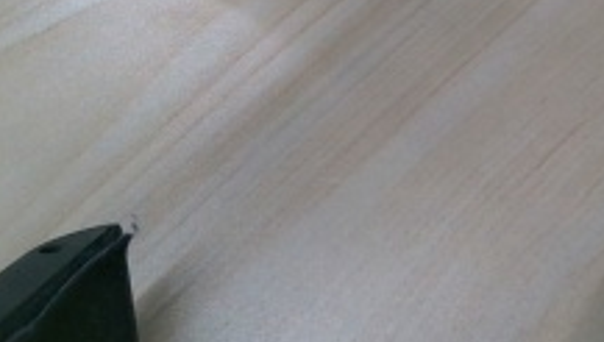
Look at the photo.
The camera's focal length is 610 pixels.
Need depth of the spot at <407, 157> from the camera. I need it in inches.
4.5 in

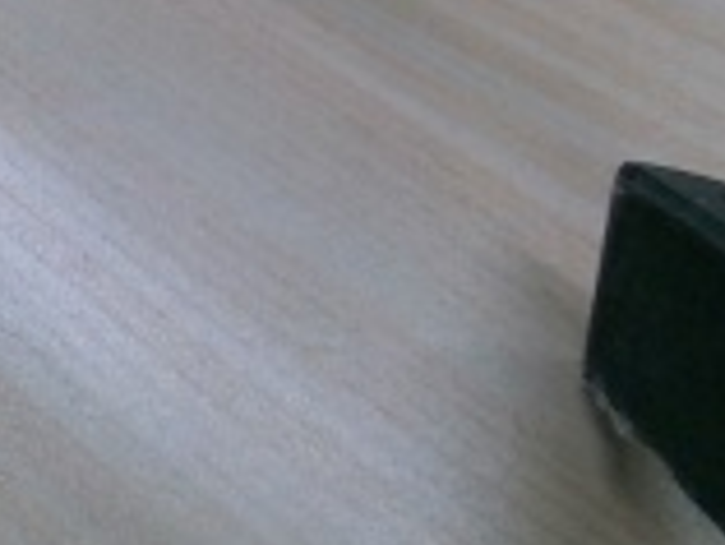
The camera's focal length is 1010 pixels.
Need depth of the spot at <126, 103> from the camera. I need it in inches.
4.5 in

